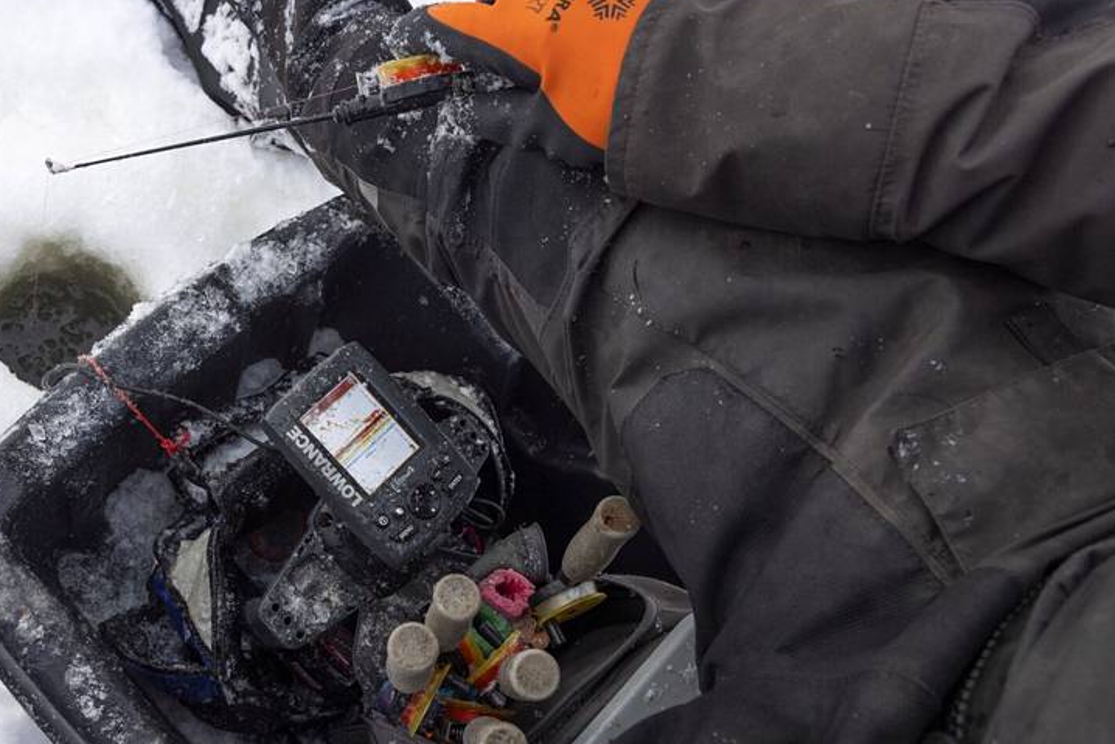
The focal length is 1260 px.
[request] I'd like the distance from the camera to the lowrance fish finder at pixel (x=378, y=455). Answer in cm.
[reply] The camera is 84.8 centimetres from the lowrance fish finder at pixel (x=378, y=455).
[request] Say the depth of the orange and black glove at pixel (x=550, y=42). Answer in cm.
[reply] About 72.4 centimetres.
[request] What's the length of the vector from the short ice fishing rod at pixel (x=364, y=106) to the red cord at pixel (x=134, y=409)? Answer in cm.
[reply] approx 25.6 centimetres
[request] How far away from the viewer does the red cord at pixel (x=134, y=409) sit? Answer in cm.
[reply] Roughly 84.9 centimetres.
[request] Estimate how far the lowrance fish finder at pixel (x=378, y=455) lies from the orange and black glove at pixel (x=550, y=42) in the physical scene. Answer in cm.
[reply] Close to 29.0 centimetres.
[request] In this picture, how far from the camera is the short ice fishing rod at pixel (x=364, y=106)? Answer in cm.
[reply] It's roughly 84.2 centimetres from the lens.
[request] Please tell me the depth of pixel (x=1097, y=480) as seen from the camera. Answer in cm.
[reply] It's roughly 54.9 centimetres from the lens.
